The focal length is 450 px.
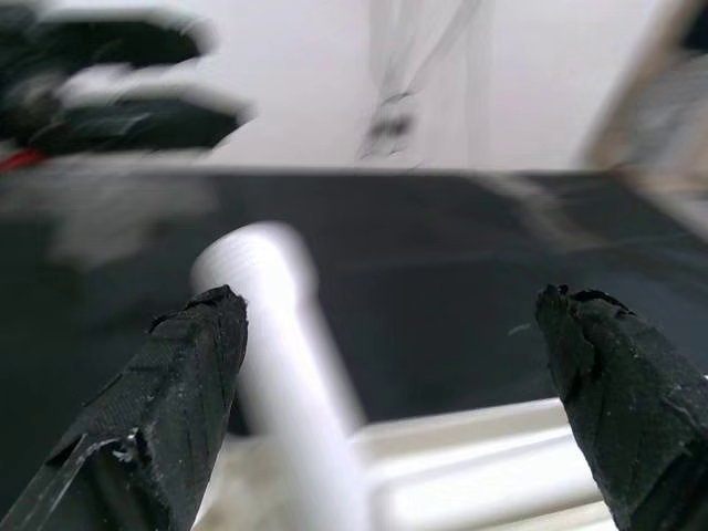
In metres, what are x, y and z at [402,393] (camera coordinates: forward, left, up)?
(0.271, -0.029, -0.080)

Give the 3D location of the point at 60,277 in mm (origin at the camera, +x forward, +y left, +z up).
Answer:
(289, 190, -10)

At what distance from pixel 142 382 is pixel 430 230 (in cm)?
37.5

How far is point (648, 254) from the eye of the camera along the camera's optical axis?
47.2 centimetres

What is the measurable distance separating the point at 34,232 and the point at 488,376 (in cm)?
33.0

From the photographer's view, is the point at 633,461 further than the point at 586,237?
No

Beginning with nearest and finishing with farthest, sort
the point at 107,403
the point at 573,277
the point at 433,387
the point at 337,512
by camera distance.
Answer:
the point at 107,403
the point at 337,512
the point at 433,387
the point at 573,277

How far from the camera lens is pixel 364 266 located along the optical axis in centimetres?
36.1

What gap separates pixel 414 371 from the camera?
0.287m

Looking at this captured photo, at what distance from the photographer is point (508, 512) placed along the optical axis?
197mm

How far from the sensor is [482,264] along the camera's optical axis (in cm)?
39.5

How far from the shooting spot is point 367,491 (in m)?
0.195

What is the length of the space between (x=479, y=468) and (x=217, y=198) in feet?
0.980

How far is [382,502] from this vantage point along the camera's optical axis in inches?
7.59

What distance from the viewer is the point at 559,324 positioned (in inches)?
3.61

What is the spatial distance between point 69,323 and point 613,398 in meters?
0.283

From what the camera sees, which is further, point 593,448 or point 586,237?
point 586,237
